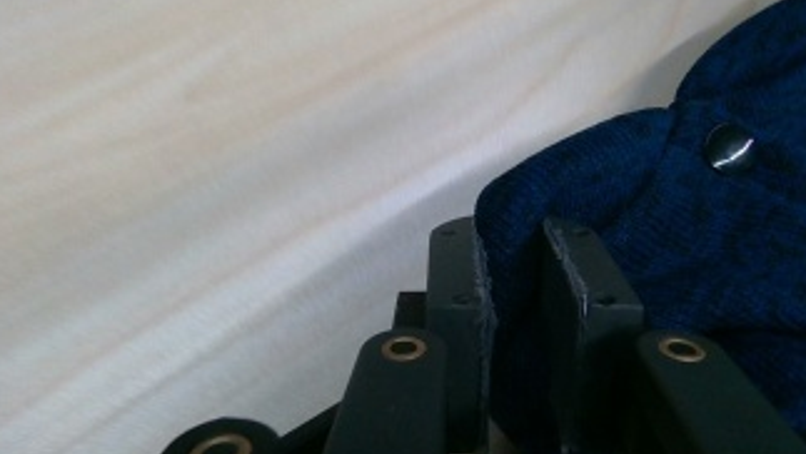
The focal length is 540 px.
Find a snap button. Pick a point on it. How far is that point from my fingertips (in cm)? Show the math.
Where the fingertips would meet: pixel (507, 265), depth ≈ 11.4 cm
Snap button: pixel (727, 143), depth ≈ 12.1 cm
Ahead = object depth - fingertip depth = 12.1 - 11.4 = 0.7 cm
Right of the fingertips ≈ 5.0 cm
Down from the fingertips ≈ -2.7 cm
Distance = √(ahead² + right² + down²) = √(0.7² + 5.0² + (-2.7)²) = 5.7 cm
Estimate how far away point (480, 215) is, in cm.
9.7
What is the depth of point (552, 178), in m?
0.098
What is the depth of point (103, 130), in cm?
13.9
